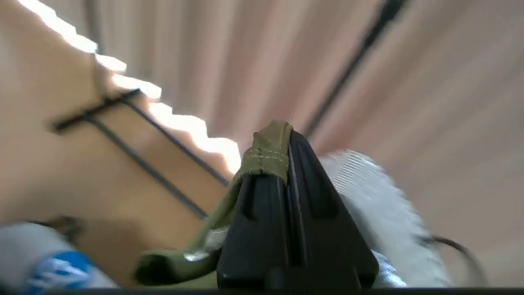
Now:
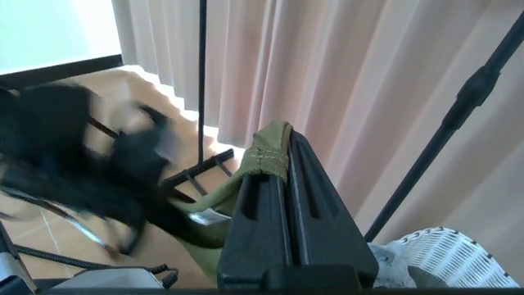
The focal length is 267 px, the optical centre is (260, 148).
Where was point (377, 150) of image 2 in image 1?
[297, 81]
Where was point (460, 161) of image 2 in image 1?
[370, 90]
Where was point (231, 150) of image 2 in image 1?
[138, 87]
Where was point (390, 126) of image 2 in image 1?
[311, 55]
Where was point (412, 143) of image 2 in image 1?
[330, 74]
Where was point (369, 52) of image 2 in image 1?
out of view
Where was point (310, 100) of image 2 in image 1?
[229, 23]
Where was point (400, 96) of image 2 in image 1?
[322, 21]
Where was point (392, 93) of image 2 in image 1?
[314, 18]
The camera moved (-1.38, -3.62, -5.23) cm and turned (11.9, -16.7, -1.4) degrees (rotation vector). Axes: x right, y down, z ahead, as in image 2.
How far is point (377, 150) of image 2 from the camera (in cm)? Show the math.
In image 1: (297, 81)
Lens distortion: small
Corrected for the turn = (297, 81) rotated by (-11.9, 16.7, 1.4) degrees = (381, 137)
Shift in y = 137 - 150 = -13 px
Pixels from centre = 137 - 148 = -11 px
Depth = (focal length × move down - pixels from centre × move ahead) / shift = (267 × (-3.62) - (-11) × (-5.23)) / (-13) = (-966.54 - 57.53) / (-13) = -1024.07 / (-13) = 78.8 cm
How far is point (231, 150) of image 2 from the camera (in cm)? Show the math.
In image 1: (138, 87)
Lens distortion: small
Corrected for the turn = (138, 87) rotated by (-11.9, 16.7, 1.4) degrees = (226, 145)
Shift in x = 226 - 231 = -5 px, too small to triangulate
Depth ≈ 125.1 cm
